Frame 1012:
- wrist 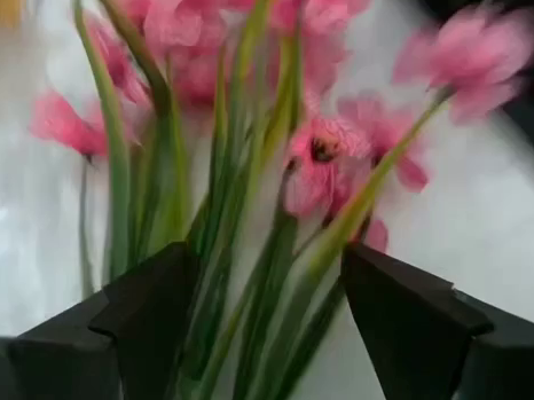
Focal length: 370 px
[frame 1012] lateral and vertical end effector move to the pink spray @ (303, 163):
right by 1.2 cm, up by 2.8 cm
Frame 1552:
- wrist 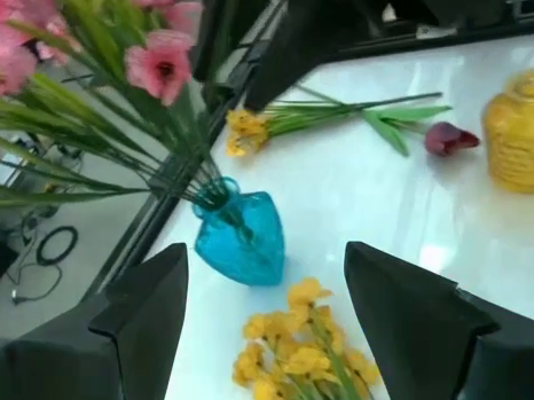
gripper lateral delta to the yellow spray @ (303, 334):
right by 4.7 cm
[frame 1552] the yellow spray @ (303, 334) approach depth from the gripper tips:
14.7 cm
